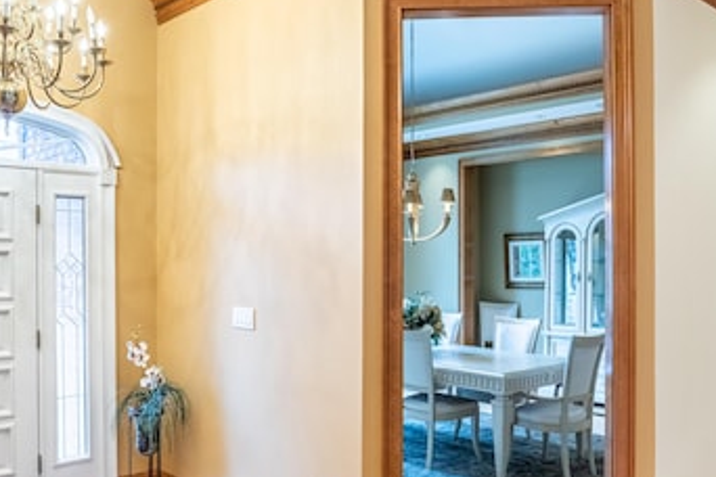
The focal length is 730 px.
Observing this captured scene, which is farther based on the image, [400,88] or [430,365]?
[430,365]

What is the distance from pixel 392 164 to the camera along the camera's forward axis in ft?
10.6

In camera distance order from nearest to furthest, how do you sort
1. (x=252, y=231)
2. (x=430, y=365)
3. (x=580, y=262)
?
(x=252, y=231)
(x=430, y=365)
(x=580, y=262)

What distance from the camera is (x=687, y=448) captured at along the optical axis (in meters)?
3.44

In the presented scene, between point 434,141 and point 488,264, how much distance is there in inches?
63.9

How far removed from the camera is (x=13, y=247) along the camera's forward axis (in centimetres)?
402

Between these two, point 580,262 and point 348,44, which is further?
point 580,262

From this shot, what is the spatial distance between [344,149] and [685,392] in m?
1.92

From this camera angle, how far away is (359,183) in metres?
3.25

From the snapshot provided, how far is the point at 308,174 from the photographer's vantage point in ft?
11.6

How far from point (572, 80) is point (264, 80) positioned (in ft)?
10.2

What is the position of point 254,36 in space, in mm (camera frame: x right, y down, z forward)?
(-558, -1062, 3885)

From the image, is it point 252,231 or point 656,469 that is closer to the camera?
point 656,469

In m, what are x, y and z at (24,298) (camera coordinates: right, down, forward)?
(-1.94, 0.35, 4.04)

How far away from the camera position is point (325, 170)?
3432mm

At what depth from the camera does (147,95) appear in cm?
461

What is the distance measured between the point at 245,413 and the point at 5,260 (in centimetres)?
164

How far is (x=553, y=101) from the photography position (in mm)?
6264

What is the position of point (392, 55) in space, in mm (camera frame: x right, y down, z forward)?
(139, -790, 3249)

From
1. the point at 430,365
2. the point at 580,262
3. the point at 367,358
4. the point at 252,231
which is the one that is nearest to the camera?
the point at 367,358

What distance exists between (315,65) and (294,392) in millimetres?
1584

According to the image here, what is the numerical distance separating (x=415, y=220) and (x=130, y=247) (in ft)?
8.97

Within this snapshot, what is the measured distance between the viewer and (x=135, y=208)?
4518 millimetres
